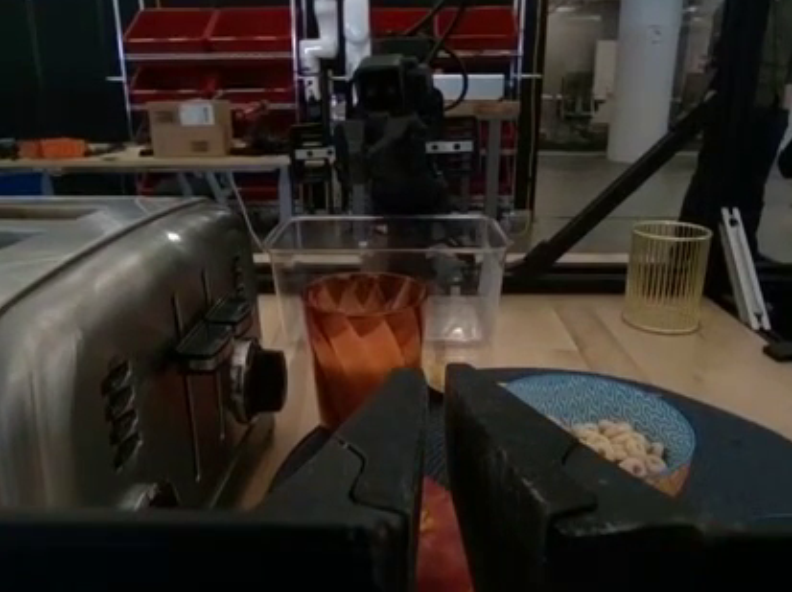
Projected onto the approach axis, the distance from the fingertips to the blue bowl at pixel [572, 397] comes to 26.2 cm.
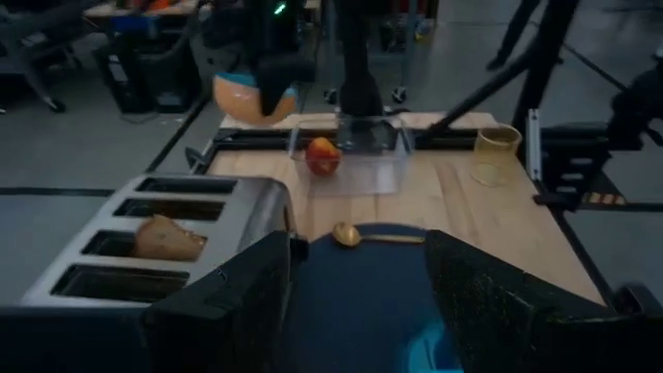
Projected onto the approach axis, the distance from the fingertips to the toast slice comes to 23.2 cm.
